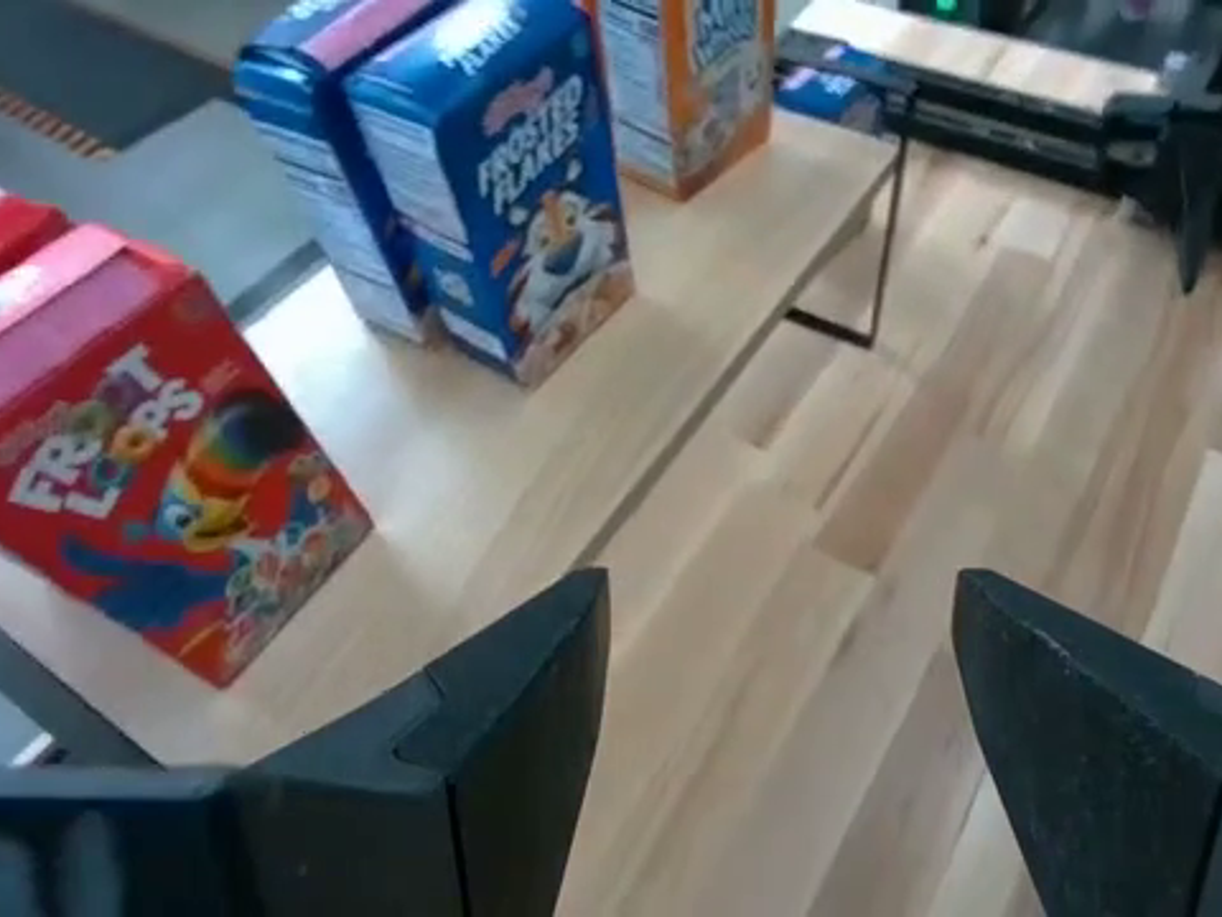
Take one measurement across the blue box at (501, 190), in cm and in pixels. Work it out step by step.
Real span ≈ 7.7 cm
Endpoints: (414, 228), (610, 144)
Span in pixels = sqrt((610 - 414)^2 + (228 - 144)^2) = 213 px
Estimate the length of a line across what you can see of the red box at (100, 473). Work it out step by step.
Real span ≈ 7.2 cm
Endpoints: (23, 558), (233, 329)
Span in pixels = sqrt((233 - 23)^2 + (558 - 329)^2) = 311 px
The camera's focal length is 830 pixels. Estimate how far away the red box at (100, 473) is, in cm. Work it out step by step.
Depth = focal length * real span / span in pixels = 830 * 7.2 / 311 = 19.2 cm
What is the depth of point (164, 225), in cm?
204.3
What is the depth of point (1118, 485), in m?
0.470
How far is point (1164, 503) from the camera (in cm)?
46.1
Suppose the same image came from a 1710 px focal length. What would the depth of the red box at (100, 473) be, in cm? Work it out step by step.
Depth = focal length * real span / span in pixels = 1710 * 7.2 / 311 = 39.6 cm
